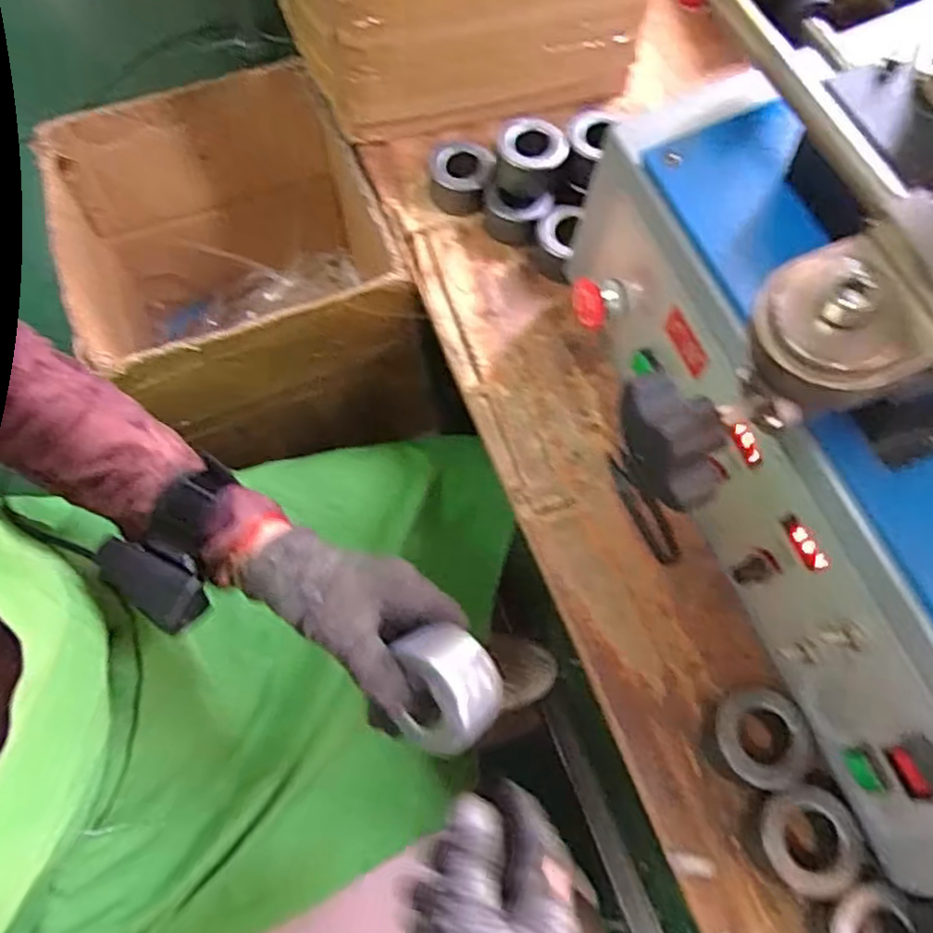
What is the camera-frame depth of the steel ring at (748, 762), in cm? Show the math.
Opposite edges: (714, 739), (814, 740)
Physical size across the view ~ 6.7 cm
Size in the image = sqrt((814 - 714)**2 + (740 - 739)**2) = 100 px
Focal length ~ 700 px
Distance from the camera = focal length * physical size / size in the image = 700 * 6.7 / 100 = 46.9 cm
